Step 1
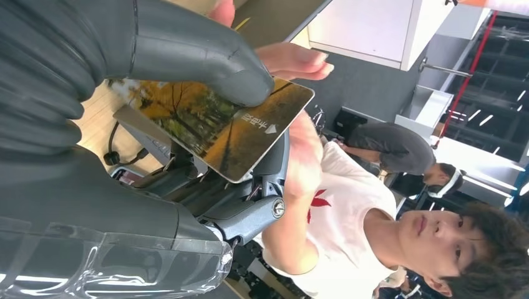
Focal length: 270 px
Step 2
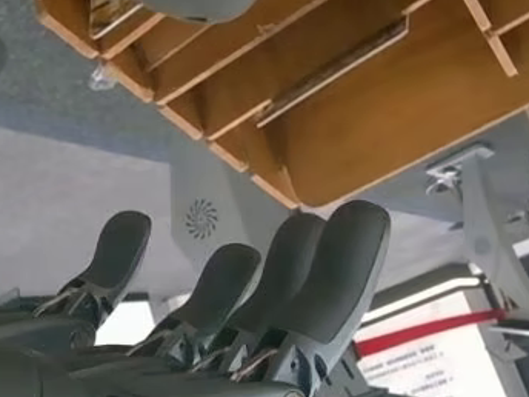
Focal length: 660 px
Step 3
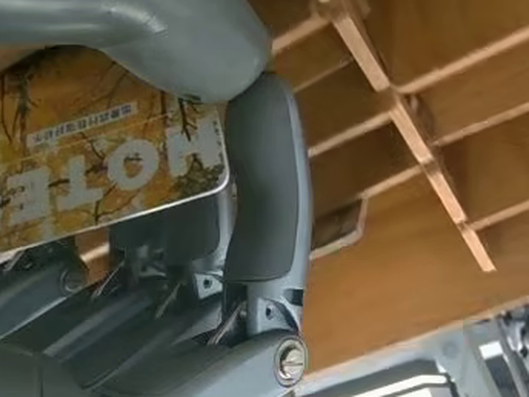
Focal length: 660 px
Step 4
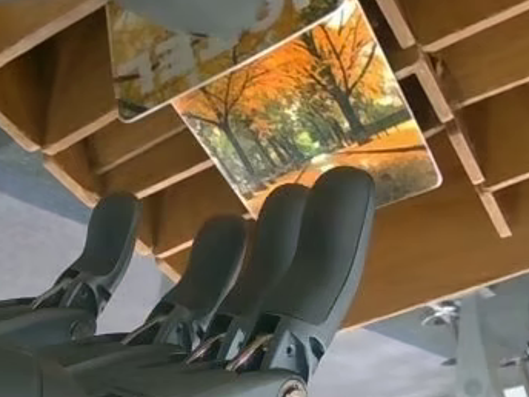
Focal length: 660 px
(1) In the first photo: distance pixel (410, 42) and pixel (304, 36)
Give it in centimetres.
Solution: Best guess: 22.7 centimeters.
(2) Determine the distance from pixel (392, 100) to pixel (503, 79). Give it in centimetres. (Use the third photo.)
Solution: About 3.4 centimeters apart.
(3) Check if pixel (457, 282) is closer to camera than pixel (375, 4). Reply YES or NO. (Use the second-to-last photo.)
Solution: NO
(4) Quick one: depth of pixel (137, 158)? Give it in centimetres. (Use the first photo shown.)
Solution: It's roughly 45.5 centimeters from the lens.
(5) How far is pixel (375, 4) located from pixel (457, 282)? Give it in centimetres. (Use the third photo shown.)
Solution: I'd say 9.4 centimeters.
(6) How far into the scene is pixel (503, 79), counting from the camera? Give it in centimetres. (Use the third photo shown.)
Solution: About 16.5 centimeters from the camera.
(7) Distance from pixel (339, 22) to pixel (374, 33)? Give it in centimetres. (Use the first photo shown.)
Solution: Looks like 7.8 centimeters.
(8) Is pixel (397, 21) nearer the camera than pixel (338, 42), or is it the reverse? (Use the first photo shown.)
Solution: Pixel (397, 21) is in front.
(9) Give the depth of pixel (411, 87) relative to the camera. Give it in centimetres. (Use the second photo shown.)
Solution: Looks like 26.5 centimeters.
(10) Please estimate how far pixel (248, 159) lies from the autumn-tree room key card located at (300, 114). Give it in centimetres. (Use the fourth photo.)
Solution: Somewhere around 1.9 centimeters.
